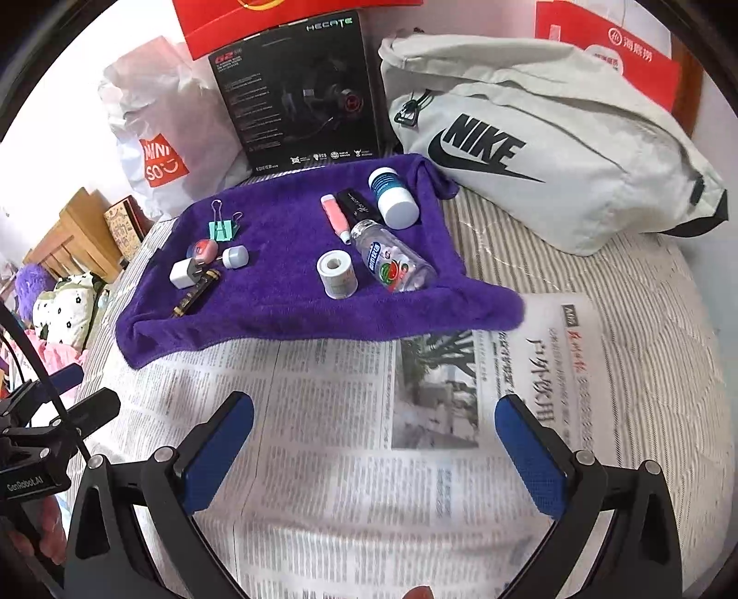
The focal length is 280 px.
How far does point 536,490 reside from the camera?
6.6 cm

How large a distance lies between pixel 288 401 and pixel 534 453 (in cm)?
17.7

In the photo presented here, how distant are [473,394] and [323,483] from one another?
123 mm

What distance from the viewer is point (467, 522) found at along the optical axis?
13.7 cm

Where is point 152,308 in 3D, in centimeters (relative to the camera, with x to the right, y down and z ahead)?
(-24.9, -0.6, 24.6)

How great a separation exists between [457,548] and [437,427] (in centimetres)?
8.8

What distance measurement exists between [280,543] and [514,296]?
0.25 metres

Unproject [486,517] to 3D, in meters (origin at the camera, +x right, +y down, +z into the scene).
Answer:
(0.071, 0.131, 0.137)

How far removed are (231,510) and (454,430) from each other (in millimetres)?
176

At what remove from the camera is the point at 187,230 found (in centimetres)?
31.4

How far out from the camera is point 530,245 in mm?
255

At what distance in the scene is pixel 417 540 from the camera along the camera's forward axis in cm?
13.1

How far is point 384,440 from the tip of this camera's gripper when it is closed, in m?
0.07

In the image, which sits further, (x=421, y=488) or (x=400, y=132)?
(x=400, y=132)

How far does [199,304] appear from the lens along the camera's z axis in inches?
10.35

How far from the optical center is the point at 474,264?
0.25 metres

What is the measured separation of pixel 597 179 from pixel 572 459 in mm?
225

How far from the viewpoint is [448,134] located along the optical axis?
259 mm

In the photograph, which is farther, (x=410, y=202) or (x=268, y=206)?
(x=268, y=206)

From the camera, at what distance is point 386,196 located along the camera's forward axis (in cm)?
25.9

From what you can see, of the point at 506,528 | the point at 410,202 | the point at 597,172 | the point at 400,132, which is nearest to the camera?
the point at 506,528

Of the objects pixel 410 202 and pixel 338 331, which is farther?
pixel 410 202

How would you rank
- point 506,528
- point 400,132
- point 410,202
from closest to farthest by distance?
1. point 506,528
2. point 410,202
3. point 400,132

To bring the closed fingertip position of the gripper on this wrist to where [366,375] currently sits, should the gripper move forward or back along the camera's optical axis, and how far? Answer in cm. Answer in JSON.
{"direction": "forward", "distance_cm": 7.8}

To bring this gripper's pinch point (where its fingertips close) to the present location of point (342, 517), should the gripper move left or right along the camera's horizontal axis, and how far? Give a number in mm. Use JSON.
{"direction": "left", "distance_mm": 22}

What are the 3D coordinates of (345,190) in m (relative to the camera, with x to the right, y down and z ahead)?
(-0.035, -0.147, 0.313)

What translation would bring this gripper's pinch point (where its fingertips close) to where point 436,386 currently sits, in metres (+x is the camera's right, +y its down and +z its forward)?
(0.042, 0.015, 0.066)
